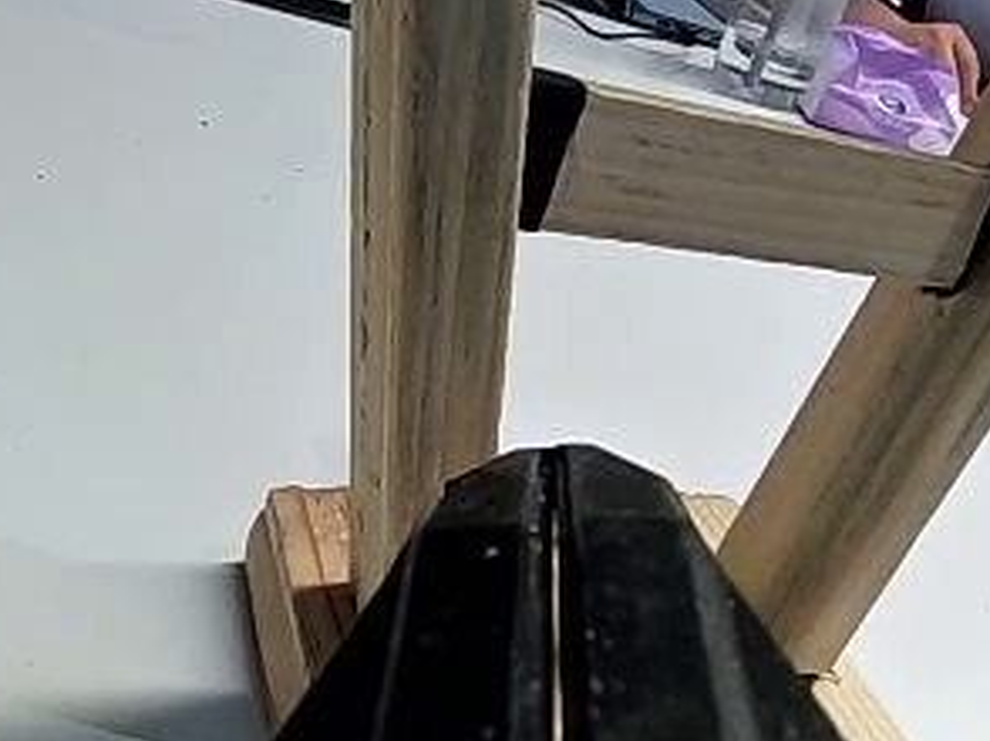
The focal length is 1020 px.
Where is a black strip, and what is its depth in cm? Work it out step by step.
Position in the image: (553, 92)
Edge pixels: (543, 219), (559, 75)
Size in pixels = √((559 - 543)² + (219 - 75)²) = 145 px
True size ≈ 2.2 cm
Depth = focal length · true size / size in pixels = 1020 · 2.2 / 145 = 15.5 cm
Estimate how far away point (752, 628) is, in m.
0.072
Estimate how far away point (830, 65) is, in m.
0.782
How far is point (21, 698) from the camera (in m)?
0.190
